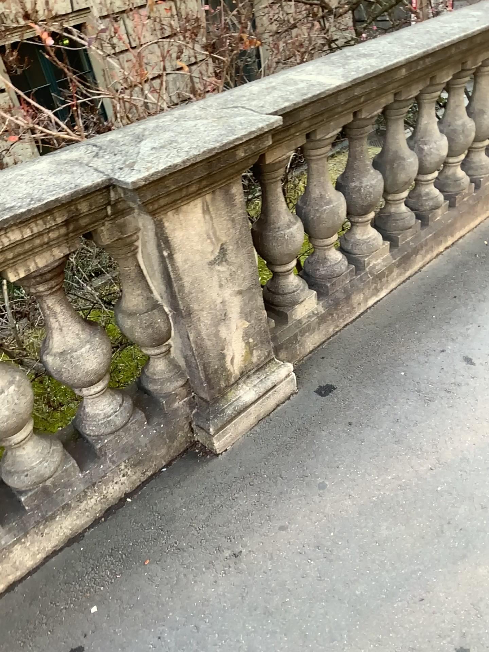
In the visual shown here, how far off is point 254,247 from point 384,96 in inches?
29.5

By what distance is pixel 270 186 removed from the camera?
74.1 inches

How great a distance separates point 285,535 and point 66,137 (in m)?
1.38

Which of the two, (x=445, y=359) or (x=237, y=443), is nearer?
(x=237, y=443)

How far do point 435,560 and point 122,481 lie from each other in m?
0.98

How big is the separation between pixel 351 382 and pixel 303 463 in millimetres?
443

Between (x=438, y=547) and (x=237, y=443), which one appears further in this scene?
(x=237, y=443)

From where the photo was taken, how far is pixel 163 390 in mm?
1853

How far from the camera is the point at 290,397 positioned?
6.79ft

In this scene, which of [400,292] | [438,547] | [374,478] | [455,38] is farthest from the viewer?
[400,292]

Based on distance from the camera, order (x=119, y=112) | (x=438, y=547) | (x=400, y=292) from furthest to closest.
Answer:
(x=400, y=292), (x=119, y=112), (x=438, y=547)

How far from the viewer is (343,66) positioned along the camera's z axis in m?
1.93

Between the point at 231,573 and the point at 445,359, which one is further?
the point at 445,359

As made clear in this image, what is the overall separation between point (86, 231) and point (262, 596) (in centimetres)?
108

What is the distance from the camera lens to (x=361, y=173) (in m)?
2.21

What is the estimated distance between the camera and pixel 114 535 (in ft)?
5.54

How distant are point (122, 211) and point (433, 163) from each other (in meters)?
1.75

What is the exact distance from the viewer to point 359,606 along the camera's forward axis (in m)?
1.42

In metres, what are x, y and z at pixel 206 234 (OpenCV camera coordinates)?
(-0.11, -0.25, 1.60)

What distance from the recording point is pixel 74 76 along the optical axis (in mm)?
1902

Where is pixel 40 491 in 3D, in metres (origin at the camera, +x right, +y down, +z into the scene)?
(-0.60, 0.51, 1.60)

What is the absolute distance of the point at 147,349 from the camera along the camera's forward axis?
5.66ft

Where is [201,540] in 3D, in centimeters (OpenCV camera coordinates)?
(-13, 67, 163)
